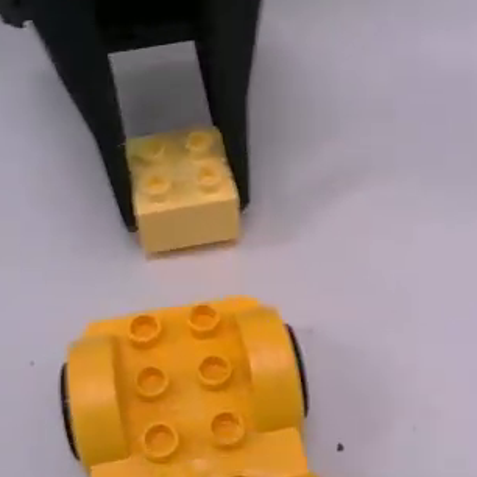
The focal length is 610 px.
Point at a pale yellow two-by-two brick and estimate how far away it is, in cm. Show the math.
Location: (189, 225)
Endpoints: (174, 131), (193, 247)
Size in the image = sqrt((193 - 174)^2 + (247 - 131)^2) = 118 px
Physical size: about 4.1 cm
Distance = focal length * physical size / size in the image = 610 * 4.1 / 118 = 21.2 cm
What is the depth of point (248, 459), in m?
0.14
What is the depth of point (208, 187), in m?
0.19
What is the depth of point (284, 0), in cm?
29.6
